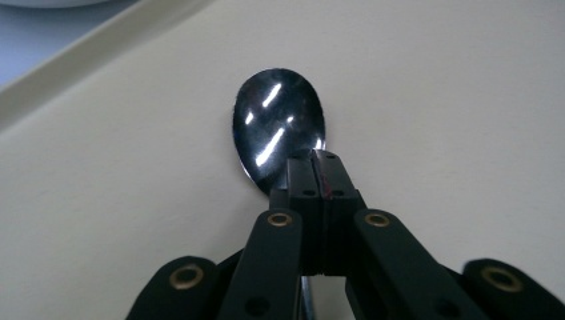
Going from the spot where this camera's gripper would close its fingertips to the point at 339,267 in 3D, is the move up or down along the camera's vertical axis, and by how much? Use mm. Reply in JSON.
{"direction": "down", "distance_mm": 22}

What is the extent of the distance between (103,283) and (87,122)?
7.1 cm

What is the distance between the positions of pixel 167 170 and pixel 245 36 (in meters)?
0.079

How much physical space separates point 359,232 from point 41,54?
18.2cm

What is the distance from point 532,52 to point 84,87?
0.218 metres

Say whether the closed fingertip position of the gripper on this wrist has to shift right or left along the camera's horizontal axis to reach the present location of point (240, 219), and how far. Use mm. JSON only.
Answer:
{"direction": "left", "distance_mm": 26}

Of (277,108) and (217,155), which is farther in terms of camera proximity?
(217,155)

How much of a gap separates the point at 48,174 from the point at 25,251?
1.22 inches

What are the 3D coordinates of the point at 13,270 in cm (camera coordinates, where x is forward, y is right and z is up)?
(10.5, -9.8, -4.0)

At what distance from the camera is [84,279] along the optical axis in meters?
0.103

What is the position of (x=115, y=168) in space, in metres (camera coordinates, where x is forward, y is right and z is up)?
(0.120, -0.070, -0.003)

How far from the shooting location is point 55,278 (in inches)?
4.07

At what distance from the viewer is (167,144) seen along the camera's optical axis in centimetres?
12.4

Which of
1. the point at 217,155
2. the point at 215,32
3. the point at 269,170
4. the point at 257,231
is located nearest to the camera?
the point at 257,231

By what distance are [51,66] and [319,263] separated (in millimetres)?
143

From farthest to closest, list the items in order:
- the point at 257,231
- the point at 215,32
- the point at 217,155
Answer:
the point at 215,32
the point at 217,155
the point at 257,231

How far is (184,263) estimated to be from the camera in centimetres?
6.0

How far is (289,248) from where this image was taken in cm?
6.1

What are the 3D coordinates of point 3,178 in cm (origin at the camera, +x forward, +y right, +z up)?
(11.9, -11.6, -0.7)

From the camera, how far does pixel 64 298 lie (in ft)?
0.331

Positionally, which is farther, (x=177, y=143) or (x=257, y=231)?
(x=177, y=143)

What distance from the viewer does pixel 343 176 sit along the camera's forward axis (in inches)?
3.36

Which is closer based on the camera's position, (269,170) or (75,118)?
(269,170)

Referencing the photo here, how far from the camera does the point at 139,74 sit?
14.0cm

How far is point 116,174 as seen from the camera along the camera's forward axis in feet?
0.391

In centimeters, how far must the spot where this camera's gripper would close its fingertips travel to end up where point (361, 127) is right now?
3.6

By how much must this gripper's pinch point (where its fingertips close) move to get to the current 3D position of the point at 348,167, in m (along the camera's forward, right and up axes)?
(0.005, 0.017, 0.005)
